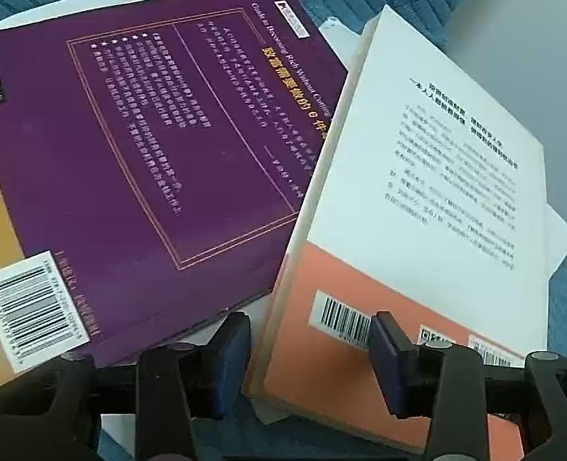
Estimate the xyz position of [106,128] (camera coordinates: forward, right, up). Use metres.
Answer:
(0.183, -0.071, 0.040)

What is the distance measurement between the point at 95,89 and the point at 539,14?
0.367m

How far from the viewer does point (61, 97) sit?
183mm

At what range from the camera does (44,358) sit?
0.458 feet

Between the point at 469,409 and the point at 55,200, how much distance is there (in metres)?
0.151

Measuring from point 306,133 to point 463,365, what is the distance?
0.481 ft

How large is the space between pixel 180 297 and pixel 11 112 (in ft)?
0.338

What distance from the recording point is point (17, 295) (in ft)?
0.472

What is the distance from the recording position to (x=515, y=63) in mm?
390

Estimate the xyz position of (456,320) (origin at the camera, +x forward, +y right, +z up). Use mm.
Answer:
(193, 72, -38)

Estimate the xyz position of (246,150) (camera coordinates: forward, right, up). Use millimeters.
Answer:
(201, -16, 33)

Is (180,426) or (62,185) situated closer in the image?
(180,426)

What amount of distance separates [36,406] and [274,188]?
136mm

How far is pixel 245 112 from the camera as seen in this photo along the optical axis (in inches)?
8.26

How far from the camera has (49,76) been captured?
0.185 m

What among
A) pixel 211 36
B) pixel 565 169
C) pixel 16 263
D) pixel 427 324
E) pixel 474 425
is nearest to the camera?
pixel 474 425

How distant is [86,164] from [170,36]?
0.082 m

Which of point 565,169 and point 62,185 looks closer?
point 62,185

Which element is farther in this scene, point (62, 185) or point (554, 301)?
point (554, 301)

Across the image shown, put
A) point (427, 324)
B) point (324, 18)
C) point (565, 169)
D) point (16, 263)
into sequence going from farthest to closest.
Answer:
point (565, 169) → point (324, 18) → point (427, 324) → point (16, 263)

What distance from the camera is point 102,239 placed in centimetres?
16.4

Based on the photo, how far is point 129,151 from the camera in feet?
0.598

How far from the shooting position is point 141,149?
0.185 meters
